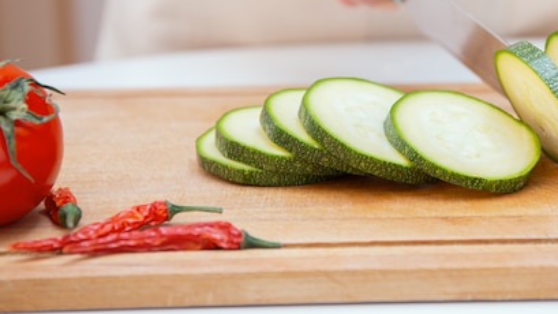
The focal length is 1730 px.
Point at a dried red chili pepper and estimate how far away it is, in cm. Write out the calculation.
Pixel: (173, 240)
Edge pixels: (62, 249), (280, 243)
Size in pixels = √((280 − 62)² + (249 − 243)²) = 218 px
Physical size ≈ 7.5 cm
Distance = focal length × physical size / size in pixels = 1730 × 7.5 / 218 = 59.5 cm
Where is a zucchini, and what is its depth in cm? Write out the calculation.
Pixel: (463, 139)
Edge pixels: (389, 113), (535, 164)
Size in pixels = √((535 − 389)² + (164 − 113)²) = 155 px
Physical size ≈ 5.8 cm
Distance = focal length × physical size / size in pixels = 1730 × 5.8 / 155 = 64.7 cm
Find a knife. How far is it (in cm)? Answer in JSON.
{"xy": [465, 33], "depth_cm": 72.3}
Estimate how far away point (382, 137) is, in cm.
65.6
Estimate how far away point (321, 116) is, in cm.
64.0
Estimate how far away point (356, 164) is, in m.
0.637
